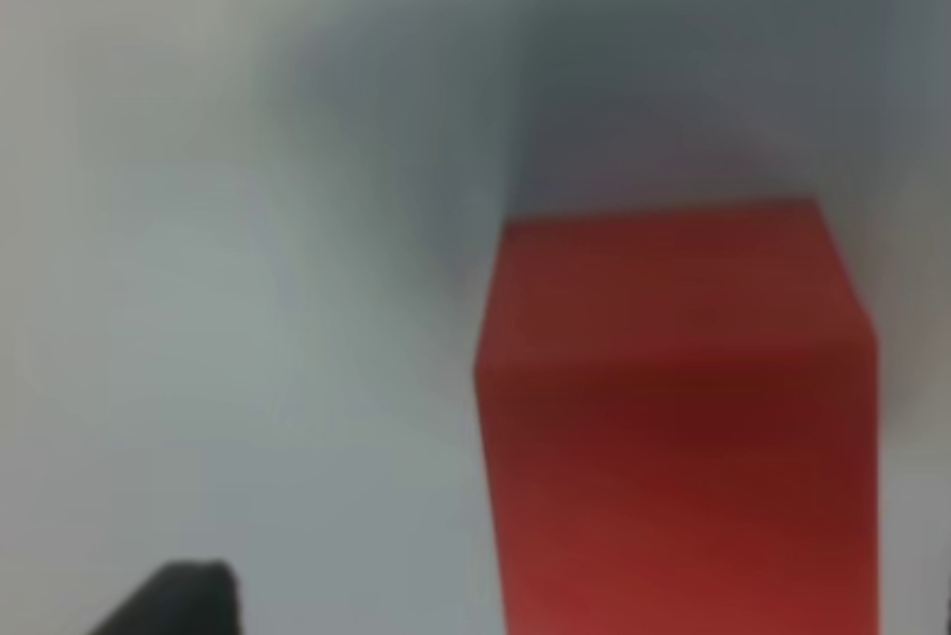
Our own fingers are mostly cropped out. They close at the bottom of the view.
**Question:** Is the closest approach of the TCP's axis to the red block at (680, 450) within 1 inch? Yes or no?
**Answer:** Yes

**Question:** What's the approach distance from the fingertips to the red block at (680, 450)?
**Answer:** 1.5 centimeters

